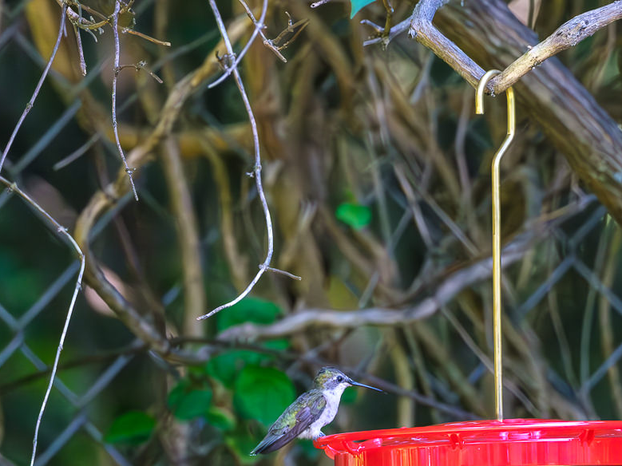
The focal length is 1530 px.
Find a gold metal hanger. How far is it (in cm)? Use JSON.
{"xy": [497, 227], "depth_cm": 93.3}
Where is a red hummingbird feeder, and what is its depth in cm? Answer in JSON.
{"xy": [499, 454], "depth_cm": 83.0}
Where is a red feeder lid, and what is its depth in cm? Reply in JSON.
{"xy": [499, 445], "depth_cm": 83.0}
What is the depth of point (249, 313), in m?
1.35
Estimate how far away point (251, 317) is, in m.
1.35
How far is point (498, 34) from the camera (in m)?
1.18
